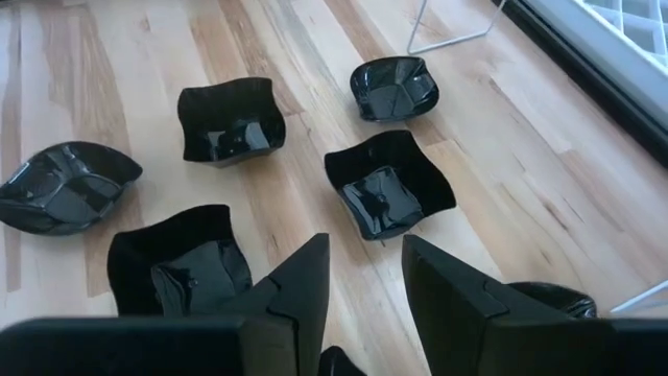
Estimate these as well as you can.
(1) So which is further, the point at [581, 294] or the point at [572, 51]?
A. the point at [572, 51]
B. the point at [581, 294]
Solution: A. the point at [572, 51]
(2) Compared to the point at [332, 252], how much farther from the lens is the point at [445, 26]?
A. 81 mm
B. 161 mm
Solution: B. 161 mm
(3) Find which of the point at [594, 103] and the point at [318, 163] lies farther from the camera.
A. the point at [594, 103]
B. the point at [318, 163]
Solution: A. the point at [594, 103]
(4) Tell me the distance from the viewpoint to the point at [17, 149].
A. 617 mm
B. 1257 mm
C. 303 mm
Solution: C. 303 mm
